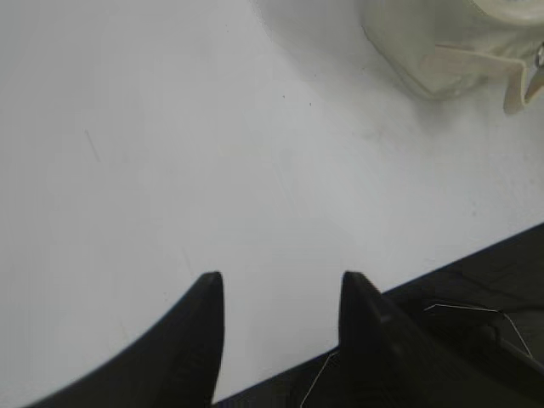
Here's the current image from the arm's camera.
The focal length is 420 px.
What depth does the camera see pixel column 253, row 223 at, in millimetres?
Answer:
Estimated at 381 mm.
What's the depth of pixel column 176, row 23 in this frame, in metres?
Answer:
0.441 m or so.
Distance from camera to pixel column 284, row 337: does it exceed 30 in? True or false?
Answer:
False.
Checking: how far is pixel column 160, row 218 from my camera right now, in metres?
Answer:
Maybe 0.381 m.
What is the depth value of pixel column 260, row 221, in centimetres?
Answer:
It's about 38.2 cm away.
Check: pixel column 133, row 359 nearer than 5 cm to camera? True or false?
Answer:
False.
